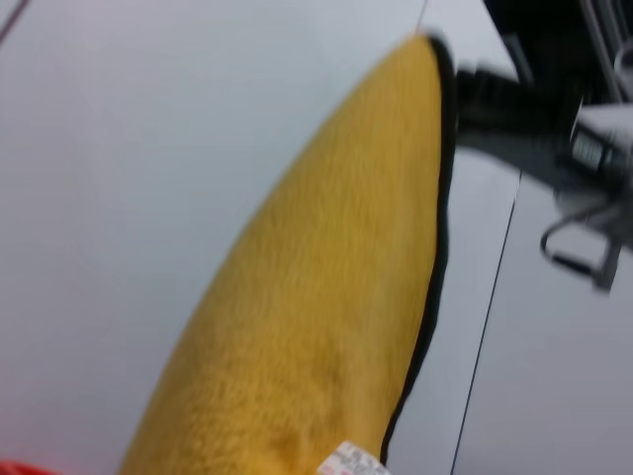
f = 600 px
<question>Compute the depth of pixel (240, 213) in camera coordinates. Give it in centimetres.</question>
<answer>Pixel (240, 213) sits about 56.2cm away.</answer>
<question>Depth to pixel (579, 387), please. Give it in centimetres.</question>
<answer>Estimated at 86.5cm.</answer>
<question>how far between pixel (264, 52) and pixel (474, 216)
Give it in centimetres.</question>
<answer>Roughly 48.8cm in a straight line.</answer>
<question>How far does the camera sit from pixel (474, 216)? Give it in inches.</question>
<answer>I'd say 36.9in.</answer>
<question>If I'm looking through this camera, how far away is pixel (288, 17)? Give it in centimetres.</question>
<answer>About 59.9cm from the camera.</answer>
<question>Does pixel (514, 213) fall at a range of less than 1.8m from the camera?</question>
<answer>yes</answer>
